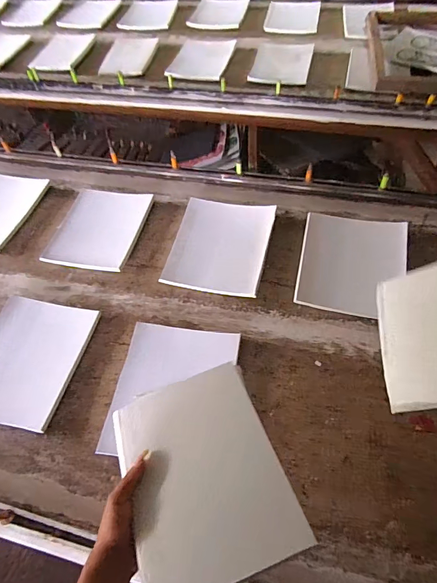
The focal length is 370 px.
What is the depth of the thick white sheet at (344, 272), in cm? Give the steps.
Endpoints: (300, 256), (405, 273)
Physical size ≈ 25.2 cm
Apparent size = √((405 - 300)² + (273 - 256)²) = 106 px
Distance from the camera = focal length × physical size / apparent size = 370 × 25.2 / 106 = 88.0 cm
